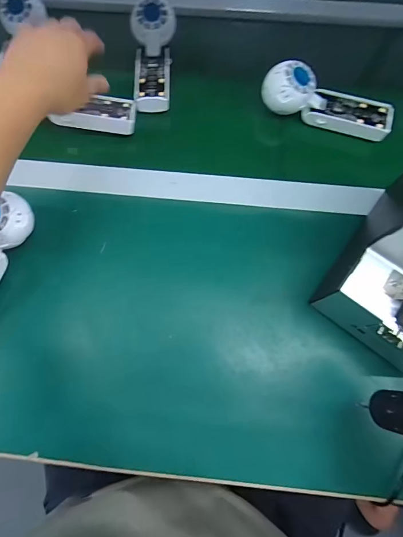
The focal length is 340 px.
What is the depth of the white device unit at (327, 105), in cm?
44.5
